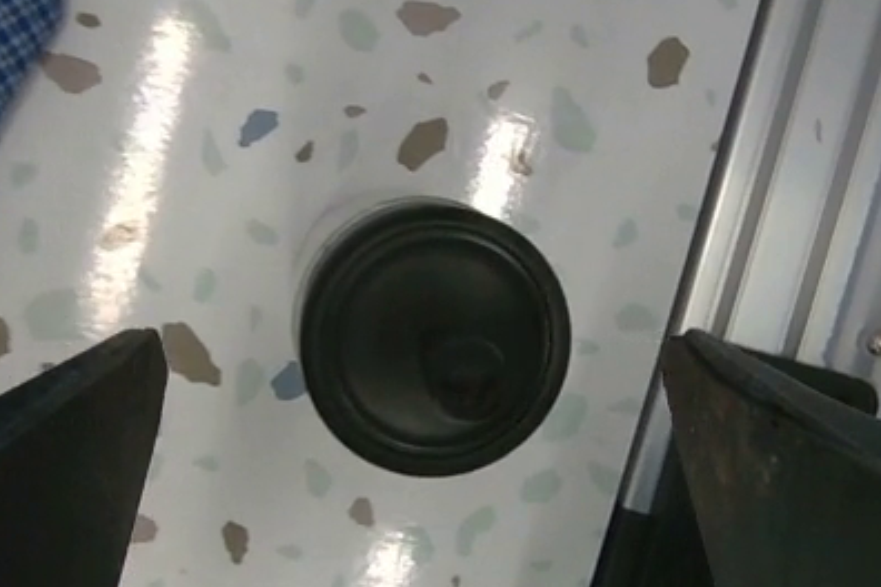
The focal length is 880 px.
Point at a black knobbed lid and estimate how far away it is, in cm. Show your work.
Location: (434, 325)
Endpoints: (434, 201), (434, 474)
Apparent size = 474 - 201 = 273 px
Physical size ≈ 6.2 cm
Distance from the camera = focal length × physical size / apparent size = 880 × 6.2 / 273 = 20.0 cm
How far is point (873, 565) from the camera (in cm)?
8.3
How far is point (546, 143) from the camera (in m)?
0.307
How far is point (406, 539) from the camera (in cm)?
31.1
